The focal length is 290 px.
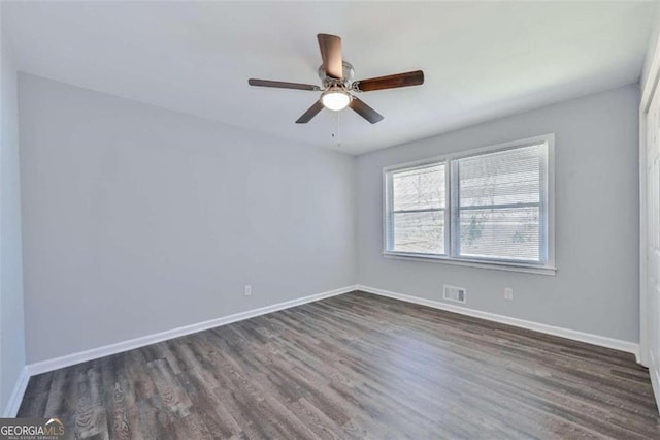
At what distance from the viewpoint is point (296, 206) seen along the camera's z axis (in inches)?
171

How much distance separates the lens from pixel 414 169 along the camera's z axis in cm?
441

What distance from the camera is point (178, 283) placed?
3.22 meters

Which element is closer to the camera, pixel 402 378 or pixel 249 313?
pixel 402 378

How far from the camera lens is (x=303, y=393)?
6.93ft

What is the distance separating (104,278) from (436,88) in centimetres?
360

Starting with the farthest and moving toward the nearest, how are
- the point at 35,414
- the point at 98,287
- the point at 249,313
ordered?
the point at 249,313, the point at 98,287, the point at 35,414

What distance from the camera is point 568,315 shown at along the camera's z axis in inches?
117

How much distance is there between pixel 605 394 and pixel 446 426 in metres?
1.25

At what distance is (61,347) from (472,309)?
433cm

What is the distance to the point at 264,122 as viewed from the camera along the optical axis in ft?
11.6

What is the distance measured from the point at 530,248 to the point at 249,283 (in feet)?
11.1

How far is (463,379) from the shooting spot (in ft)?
7.36

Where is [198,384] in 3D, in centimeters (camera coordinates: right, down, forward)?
(-102, 127, 224)

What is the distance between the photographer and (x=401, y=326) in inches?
133

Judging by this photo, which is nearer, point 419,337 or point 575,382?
point 575,382

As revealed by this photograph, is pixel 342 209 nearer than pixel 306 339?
No

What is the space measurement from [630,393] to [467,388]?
110cm

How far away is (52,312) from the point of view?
2.49 m

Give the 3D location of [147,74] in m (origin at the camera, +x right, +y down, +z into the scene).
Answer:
(-1.53, -1.21, 2.43)

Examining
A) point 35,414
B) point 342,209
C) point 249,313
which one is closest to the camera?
point 35,414

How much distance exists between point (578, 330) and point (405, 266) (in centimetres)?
208

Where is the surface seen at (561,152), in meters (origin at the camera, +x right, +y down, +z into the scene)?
(2.40, -0.70, 3.01)
